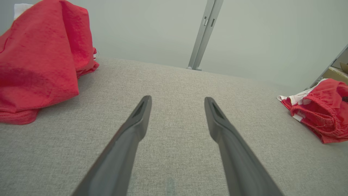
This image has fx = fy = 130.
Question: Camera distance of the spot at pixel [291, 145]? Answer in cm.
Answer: Approx. 23.5 cm.

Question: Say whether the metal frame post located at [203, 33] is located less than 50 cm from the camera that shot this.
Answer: No.

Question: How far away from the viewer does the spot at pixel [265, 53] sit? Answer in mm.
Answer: Approx. 719 mm.

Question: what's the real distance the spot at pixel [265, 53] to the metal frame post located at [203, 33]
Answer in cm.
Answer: Approx. 39.0 cm.

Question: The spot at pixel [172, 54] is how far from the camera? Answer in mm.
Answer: Approx. 637 mm.

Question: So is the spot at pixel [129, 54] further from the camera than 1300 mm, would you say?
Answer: No.

